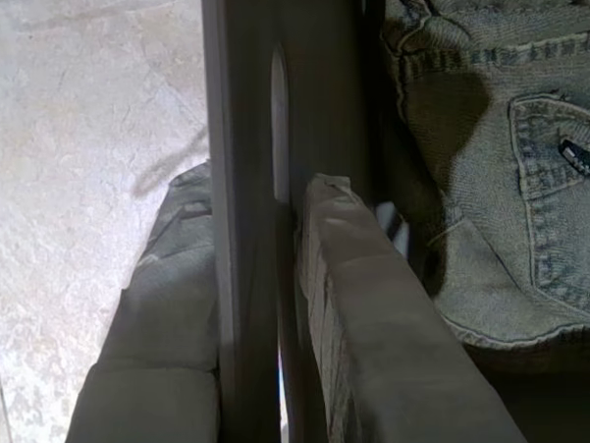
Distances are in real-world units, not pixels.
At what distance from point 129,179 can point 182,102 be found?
9.6cm

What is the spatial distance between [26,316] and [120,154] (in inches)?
8.41

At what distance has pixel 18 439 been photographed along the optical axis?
27.15 inches

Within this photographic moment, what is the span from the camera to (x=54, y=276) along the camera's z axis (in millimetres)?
657

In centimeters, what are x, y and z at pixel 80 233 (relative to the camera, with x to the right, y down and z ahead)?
(-23.1, 1.3, 64.7)

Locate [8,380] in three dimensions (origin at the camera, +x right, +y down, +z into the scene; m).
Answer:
(-0.328, 0.181, 0.681)

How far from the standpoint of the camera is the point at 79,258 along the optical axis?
651mm

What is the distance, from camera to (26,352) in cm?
67.3

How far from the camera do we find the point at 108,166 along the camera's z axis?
0.635 metres

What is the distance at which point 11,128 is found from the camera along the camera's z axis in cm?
64.0

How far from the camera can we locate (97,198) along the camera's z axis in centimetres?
64.0

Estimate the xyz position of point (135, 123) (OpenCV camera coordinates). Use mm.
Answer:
(-164, -99, 625)

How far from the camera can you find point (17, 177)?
64.7cm

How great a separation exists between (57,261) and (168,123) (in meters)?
0.194

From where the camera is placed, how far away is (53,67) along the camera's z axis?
627 millimetres
